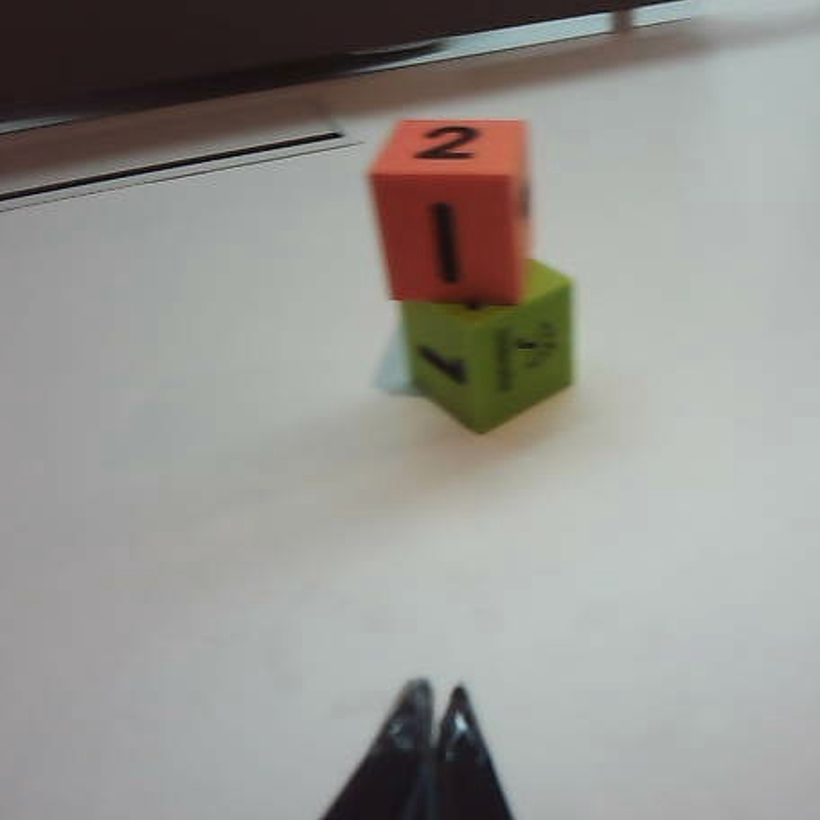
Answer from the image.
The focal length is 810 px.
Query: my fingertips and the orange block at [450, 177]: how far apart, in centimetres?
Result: 21.4 cm
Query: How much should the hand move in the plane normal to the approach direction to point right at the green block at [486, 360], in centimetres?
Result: left: 0.5 cm, down: 5.9 cm
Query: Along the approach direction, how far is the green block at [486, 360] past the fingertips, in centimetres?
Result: 20.9 cm
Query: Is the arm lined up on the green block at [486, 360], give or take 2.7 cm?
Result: no
